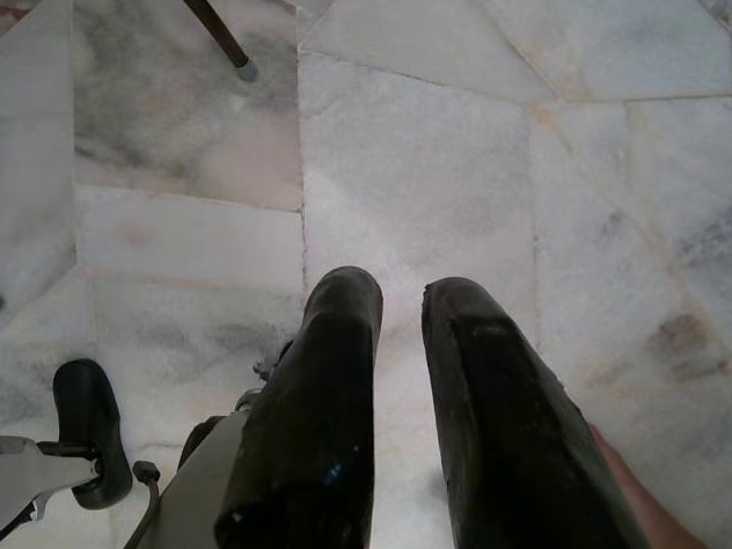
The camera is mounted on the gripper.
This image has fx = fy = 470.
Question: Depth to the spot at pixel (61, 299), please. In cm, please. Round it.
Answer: 63 centimetres from the camera.

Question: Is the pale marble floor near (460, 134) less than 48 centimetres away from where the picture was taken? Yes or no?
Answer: no

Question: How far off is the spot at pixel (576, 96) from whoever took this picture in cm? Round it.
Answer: The spot at pixel (576, 96) sits about 66 centimetres away.

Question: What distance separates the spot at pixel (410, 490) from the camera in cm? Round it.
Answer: The spot at pixel (410, 490) sits about 65 centimetres away.

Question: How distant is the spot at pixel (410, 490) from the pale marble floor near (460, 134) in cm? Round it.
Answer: Estimated: 50 centimetres.

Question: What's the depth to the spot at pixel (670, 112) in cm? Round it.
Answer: Looks like 67 centimetres.

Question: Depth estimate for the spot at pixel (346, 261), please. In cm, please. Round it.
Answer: The spot at pixel (346, 261) sits about 65 centimetres away.

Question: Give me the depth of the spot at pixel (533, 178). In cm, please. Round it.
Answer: It's about 66 centimetres away.

